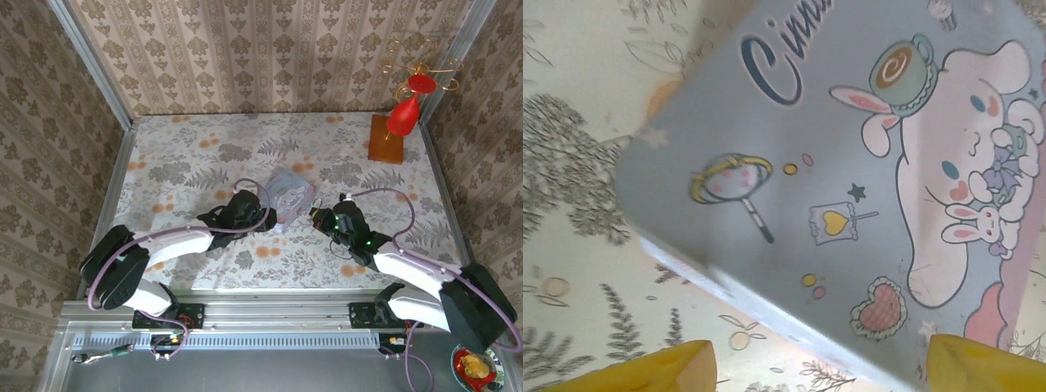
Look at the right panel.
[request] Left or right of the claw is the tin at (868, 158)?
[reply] right
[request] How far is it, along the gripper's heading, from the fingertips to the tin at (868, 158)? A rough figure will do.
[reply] approx. 4 cm
